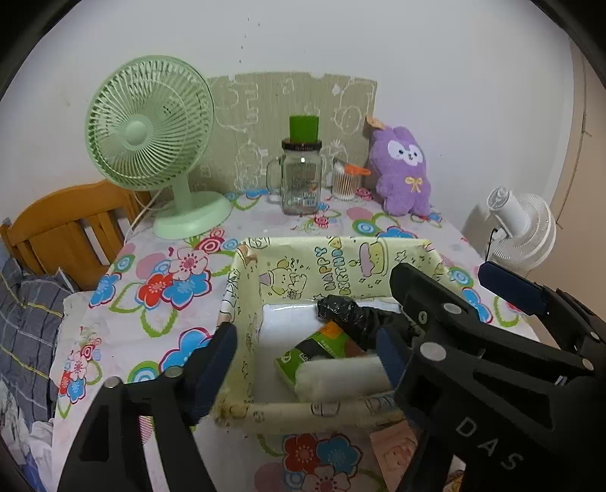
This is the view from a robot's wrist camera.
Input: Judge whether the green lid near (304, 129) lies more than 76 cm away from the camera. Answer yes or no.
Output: no
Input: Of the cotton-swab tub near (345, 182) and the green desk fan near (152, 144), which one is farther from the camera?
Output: the cotton-swab tub
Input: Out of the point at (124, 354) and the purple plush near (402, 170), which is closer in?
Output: the point at (124, 354)
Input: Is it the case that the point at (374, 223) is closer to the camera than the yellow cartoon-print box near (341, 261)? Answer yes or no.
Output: no
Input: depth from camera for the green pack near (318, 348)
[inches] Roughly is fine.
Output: 8 in
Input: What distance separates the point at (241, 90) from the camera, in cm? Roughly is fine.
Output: 38 cm
